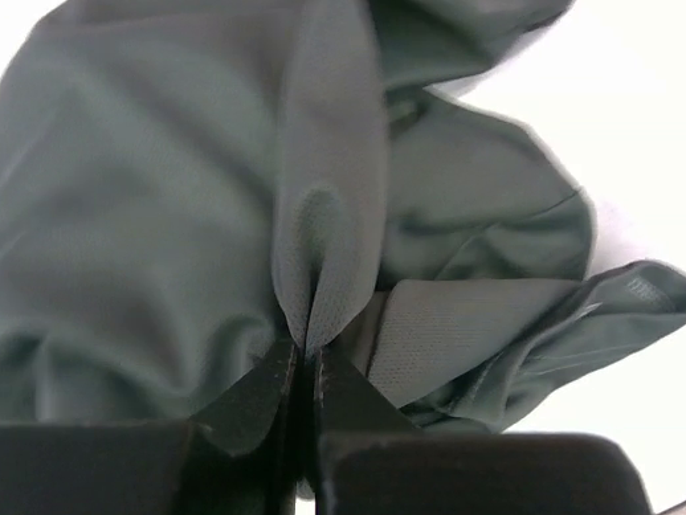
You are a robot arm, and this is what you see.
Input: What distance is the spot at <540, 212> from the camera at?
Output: ~21.0 cm
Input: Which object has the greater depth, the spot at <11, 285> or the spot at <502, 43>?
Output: the spot at <502, 43>
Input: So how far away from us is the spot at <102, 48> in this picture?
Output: ~18.2 cm
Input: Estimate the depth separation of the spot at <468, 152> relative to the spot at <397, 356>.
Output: ~6.1 cm
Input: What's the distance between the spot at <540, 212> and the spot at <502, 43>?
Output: ~6.9 cm
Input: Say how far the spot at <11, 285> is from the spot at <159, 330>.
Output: ~5.4 cm
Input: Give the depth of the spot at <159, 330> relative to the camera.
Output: ~16.4 cm
